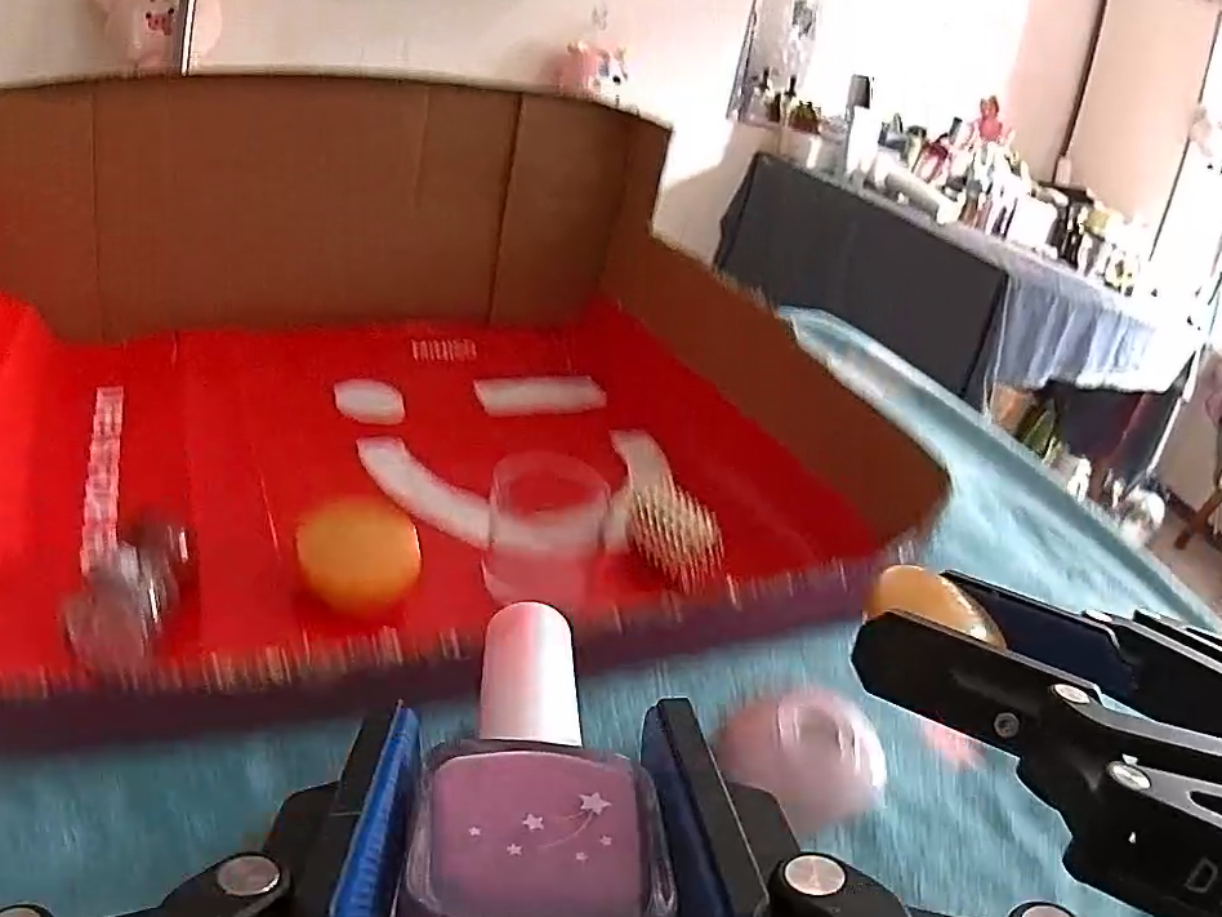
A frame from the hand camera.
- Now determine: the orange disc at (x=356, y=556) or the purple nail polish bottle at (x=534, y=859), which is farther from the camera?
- The orange disc
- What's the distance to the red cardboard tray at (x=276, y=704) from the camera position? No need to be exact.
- Approximately 18 centimeters
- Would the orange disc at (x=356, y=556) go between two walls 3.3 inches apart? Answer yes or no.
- Yes
